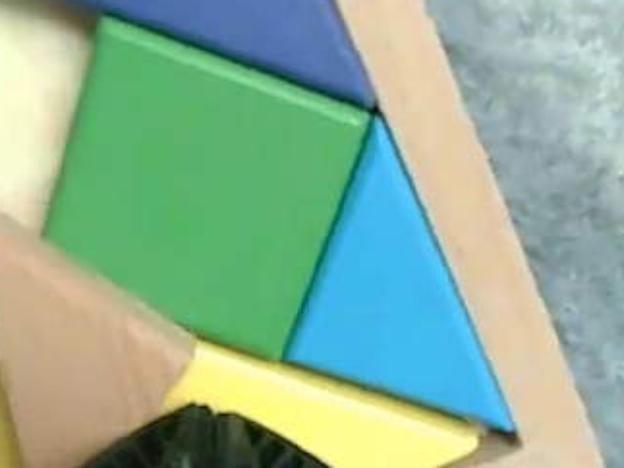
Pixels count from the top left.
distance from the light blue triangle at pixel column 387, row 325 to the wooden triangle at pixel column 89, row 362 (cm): 3.9
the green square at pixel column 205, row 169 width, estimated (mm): 35
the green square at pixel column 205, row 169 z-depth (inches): 4.3
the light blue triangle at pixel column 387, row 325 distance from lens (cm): 11.6
